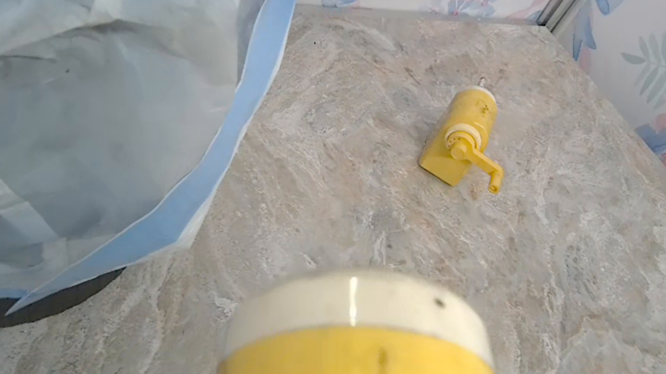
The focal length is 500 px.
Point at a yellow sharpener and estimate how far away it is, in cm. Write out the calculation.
Position in the image: (455, 147)
Opposite edges: (453, 185), (496, 108)
Span in the image = √((496 - 453)² + (185 - 108)²) = 88 px
Actual span ≈ 8.9 cm
Depth = focal length · actual span / span in the image = 500 · 8.9 / 88 = 50.6 cm
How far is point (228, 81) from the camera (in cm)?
19.5
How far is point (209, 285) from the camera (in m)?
0.373
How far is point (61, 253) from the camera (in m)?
0.223
